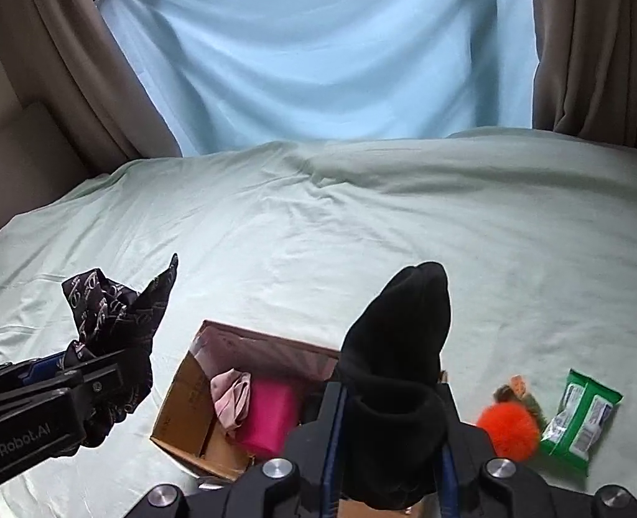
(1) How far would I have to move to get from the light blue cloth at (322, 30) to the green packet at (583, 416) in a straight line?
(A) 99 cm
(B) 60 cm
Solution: (A) 99 cm
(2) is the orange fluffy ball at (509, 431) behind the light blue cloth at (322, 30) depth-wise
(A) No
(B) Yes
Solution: (A) No
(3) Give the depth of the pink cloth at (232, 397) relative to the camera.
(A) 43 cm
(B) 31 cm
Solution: (A) 43 cm
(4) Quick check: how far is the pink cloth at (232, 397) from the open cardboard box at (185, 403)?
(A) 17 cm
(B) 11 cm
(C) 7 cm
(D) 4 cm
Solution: (C) 7 cm
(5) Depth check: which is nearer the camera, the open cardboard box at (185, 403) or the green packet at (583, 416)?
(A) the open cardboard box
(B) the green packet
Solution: (B) the green packet
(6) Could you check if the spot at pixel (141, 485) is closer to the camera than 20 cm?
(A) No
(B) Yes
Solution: (A) No
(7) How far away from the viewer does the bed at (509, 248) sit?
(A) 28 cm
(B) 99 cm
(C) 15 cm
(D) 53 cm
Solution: (D) 53 cm
